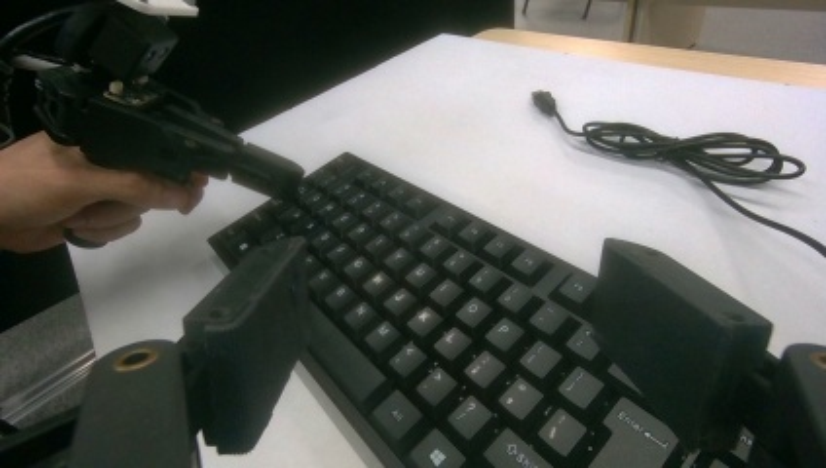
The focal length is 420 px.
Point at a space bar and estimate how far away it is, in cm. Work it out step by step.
Location: (357, 375)
Opposite edges: (326, 370), (353, 345)
Size in pixels = √((353 − 326)² + (370 − 345)²) = 37 px
Real size ≈ 1.6 cm
Distance from the camera = focal length × real size ÷ size in pixels = 420 × 1.6 ÷ 37 = 18.2 cm
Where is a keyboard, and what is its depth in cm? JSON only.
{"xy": [456, 363], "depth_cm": 18.1}
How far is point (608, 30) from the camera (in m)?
2.024
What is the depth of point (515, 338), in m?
0.182
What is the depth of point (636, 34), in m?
1.503
